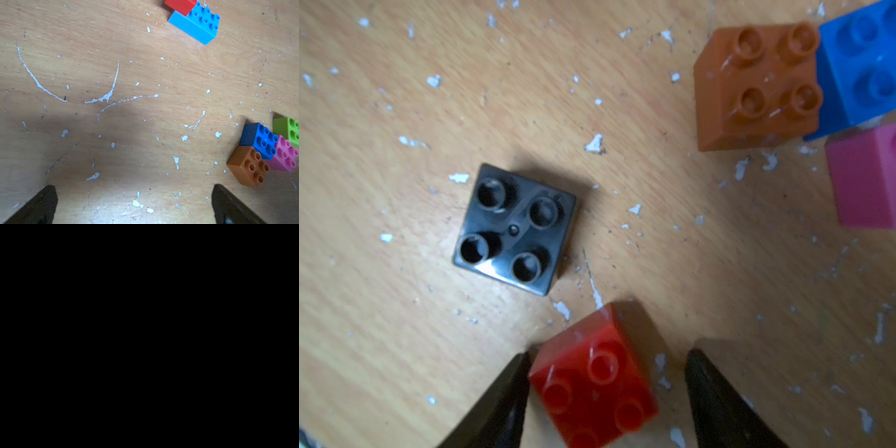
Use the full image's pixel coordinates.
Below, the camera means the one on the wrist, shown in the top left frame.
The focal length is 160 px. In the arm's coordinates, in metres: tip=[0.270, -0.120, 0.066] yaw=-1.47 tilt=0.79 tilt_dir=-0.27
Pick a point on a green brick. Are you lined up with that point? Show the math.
Green brick: at (291, 131)
Where the gripper would land, going straight down: (108, 175)
Error right in the picture ≈ 0.246 m
Error up in the picture ≈ 0.041 m
Picture right, in the arm's axes = (cos(yaw), sin(yaw)) = (cos(-1.47), sin(-1.47)) = (0.101, -0.995)
Picture up, in the arm's axes = (-sin(yaw), cos(yaw)) = (0.995, 0.101)
Move = error right * picture right + error up * picture up = 0.246 * (0.101, -0.995) + 0.041 * (0.995, 0.101) = (0.066, -0.241) m
New position = tip + move = (0.270, -0.120) + (0.066, -0.241) = (0.336, -0.361) m
Length of the move = sqrt(0.066^2 + (-0.241)^2) = 0.250 m
Lined up (within 0.02 m)? 0.250 >= 0.02, so no
